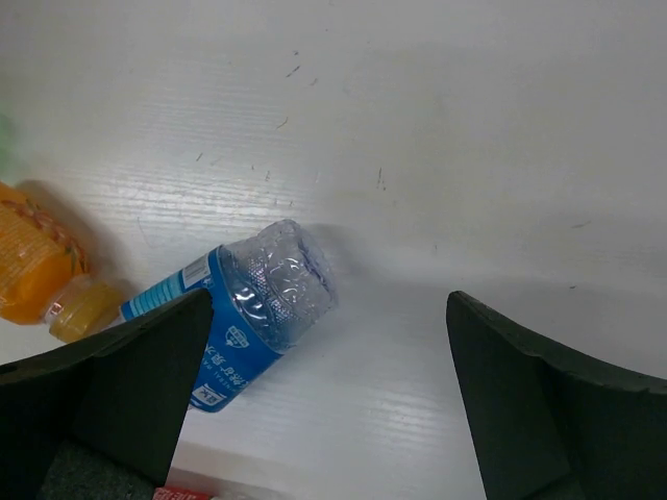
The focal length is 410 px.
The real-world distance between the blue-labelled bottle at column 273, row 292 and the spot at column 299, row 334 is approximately 0.025 m.
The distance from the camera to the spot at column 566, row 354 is 0.087 m.
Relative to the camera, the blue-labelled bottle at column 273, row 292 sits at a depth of 0.201 m.
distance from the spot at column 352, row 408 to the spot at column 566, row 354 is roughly 0.193 m
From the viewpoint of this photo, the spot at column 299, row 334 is 0.203 m away.
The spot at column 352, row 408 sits 0.258 m from the camera.
